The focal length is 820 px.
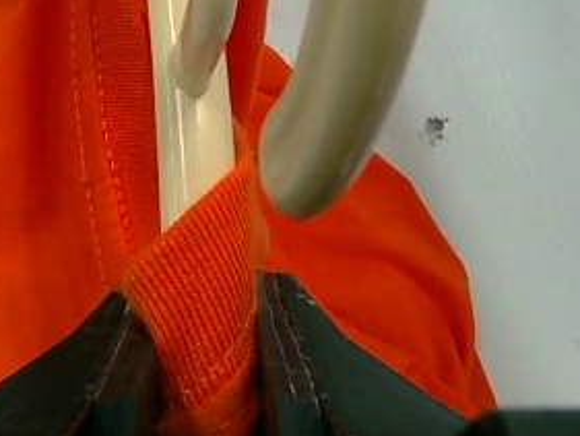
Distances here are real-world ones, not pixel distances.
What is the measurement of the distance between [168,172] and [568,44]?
1.501 ft

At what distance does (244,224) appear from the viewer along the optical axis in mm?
120

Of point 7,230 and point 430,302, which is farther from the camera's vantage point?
point 430,302

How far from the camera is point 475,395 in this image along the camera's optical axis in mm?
431

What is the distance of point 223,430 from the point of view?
0.109 metres

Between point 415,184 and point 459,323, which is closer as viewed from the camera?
point 459,323

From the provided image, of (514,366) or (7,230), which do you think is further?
(514,366)

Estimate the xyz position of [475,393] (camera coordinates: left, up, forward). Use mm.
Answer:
(-94, -89, 431)

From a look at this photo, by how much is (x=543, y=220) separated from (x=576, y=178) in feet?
0.120

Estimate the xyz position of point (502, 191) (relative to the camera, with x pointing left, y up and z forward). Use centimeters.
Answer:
(-12.1, 1.6, 48.2)

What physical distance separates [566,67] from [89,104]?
41.6cm

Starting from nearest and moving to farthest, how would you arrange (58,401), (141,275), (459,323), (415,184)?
(58,401)
(141,275)
(459,323)
(415,184)

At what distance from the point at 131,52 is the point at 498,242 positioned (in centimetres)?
34.9

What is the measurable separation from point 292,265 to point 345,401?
334 millimetres

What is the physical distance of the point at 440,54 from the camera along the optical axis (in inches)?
19.77

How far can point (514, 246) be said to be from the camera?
1.549 ft

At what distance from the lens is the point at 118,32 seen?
160mm

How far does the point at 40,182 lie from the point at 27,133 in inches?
0.49

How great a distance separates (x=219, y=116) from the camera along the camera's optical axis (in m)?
0.126

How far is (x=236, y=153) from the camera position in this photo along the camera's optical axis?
127mm

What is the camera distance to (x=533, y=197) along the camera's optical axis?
19.10 inches

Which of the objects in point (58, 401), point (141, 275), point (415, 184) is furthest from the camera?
point (415, 184)

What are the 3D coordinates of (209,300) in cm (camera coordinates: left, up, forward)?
(1.1, -1.1, 11.2)
